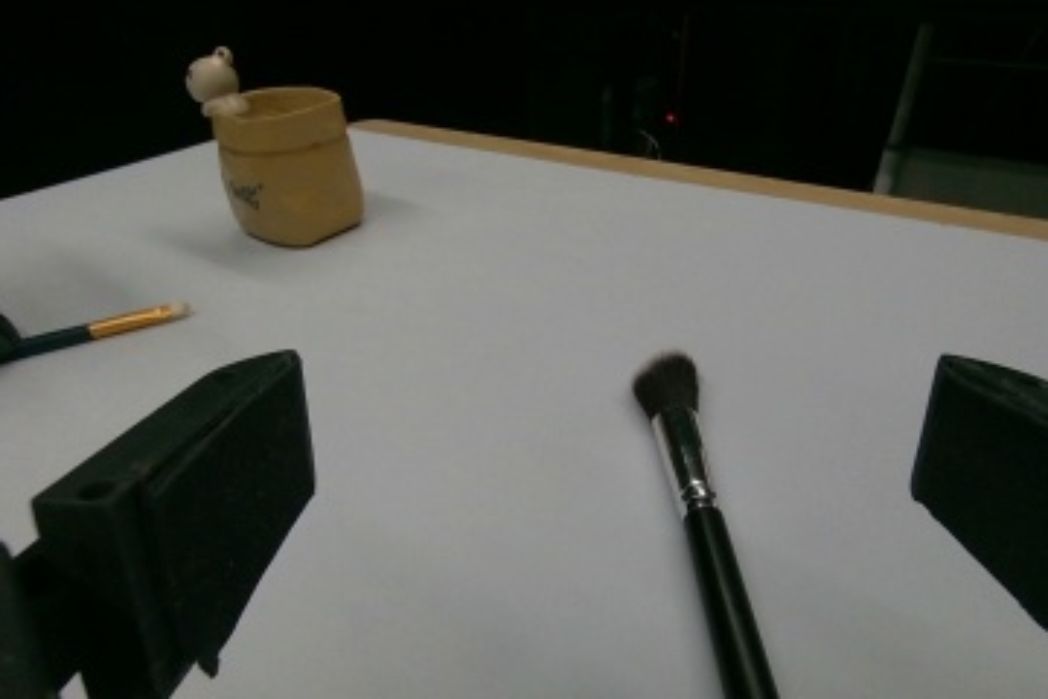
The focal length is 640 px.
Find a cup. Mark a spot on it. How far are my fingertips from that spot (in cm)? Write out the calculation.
Where the fingertips would meet: pixel (604, 385), depth ≈ 11.2 cm
Cup: pixel (286, 161), depth ≈ 35.1 cm
Forward = object depth - fingertip depth = 35.1 - 11.2 = 23.9 cm
Right of the fingertips ≈ -15.8 cm
Down from the fingertips ≈ -11.1 cm
Total distance = √(forward² + right² + down²) = √(23.9² + (-15.8)² + (-11.1)²) = 30.7 cm
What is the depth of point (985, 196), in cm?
147.4
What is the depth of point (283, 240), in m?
0.374
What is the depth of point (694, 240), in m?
0.362
